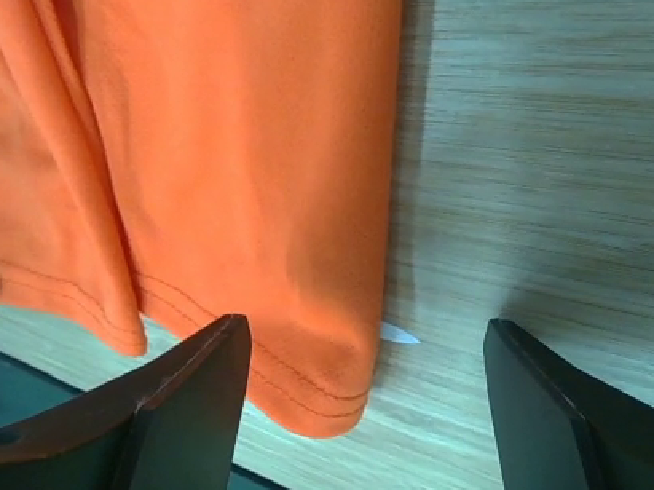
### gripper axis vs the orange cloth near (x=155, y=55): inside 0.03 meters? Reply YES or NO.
NO

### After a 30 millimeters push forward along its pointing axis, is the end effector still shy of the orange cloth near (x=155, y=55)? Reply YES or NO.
YES

